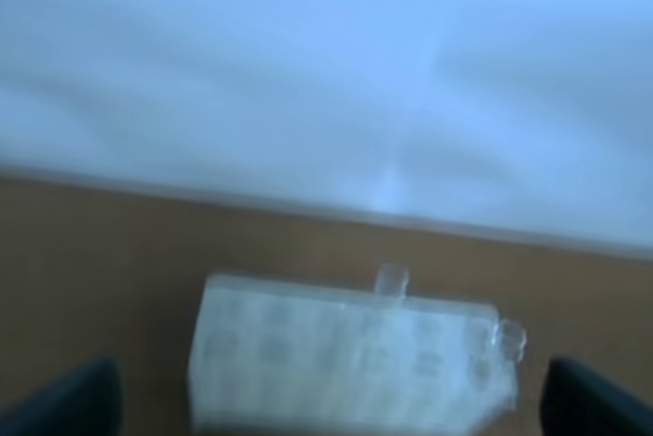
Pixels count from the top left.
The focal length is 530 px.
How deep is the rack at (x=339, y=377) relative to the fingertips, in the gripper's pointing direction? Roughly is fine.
15 centimeters
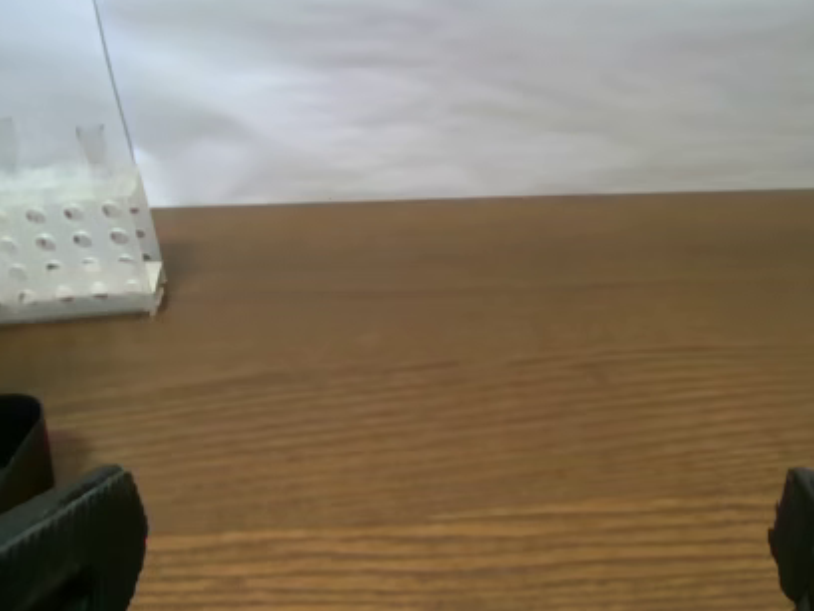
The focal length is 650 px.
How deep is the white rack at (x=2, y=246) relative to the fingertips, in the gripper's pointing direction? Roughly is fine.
28 centimeters
